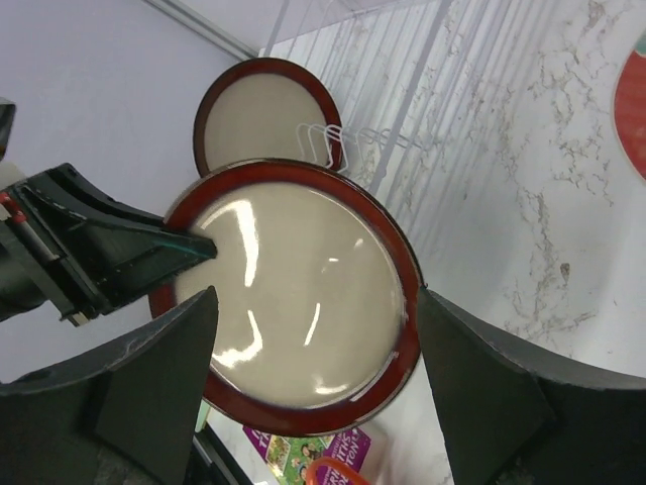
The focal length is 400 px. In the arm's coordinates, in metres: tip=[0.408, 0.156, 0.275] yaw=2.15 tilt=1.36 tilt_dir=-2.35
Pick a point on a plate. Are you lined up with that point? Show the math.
Plate: at (315, 277)
Spot straight below the gripper: (543, 358)
Gap right in the image ≈ -0.081 m
Gap up in the image ≈ 0.047 m
Image right, in the arm's axes = (cos(yaw), sin(yaw)) = (cos(2.15), sin(2.15)) = (-0.547, 0.837)
Image up, in the arm's axes = (-sin(yaw), cos(yaw)) = (-0.837, -0.547)
Move = gap right × image right + gap up × image up = -0.081 × (-0.547, 0.837) + 0.047 × (-0.837, -0.547) = (0.005, -0.094) m
Goal = tip + move = (0.408, 0.156) + (0.005, -0.094) = (0.413, 0.062) m
Distance to move = √(0.005² + (-0.094)²) = 0.094 m
Lined up (within 0.02 m)? 0.094 ≥ 0.02, so no
